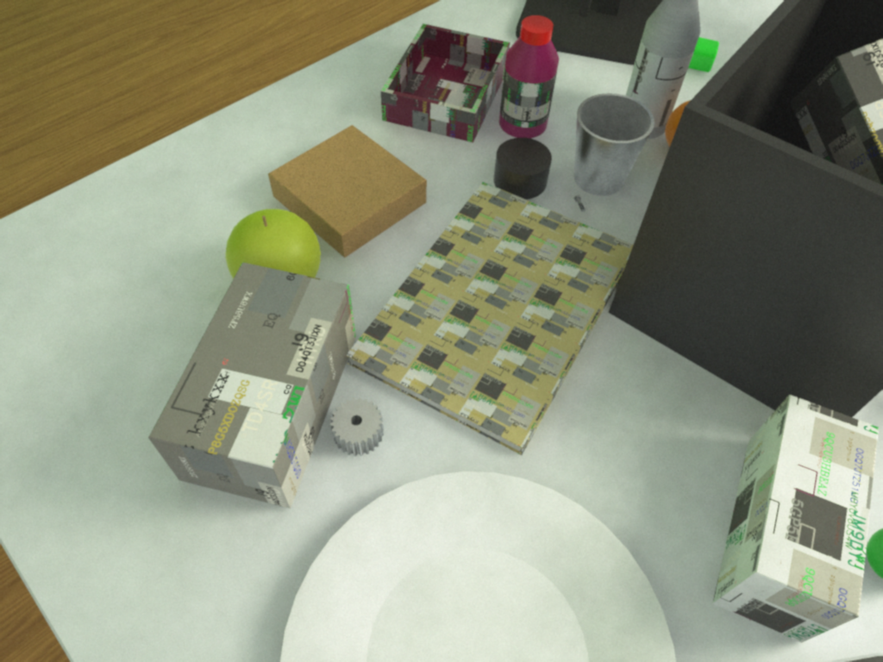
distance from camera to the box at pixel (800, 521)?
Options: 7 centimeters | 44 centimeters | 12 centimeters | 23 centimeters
44 centimeters
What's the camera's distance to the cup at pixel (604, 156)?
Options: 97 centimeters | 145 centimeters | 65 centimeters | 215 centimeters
65 centimeters
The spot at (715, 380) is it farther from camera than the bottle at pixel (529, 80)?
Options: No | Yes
No
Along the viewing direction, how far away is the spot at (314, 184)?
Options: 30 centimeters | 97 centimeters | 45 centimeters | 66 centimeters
66 centimeters
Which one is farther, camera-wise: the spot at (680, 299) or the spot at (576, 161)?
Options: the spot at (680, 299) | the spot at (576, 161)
the spot at (576, 161)
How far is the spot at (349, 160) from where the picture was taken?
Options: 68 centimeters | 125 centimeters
68 centimeters
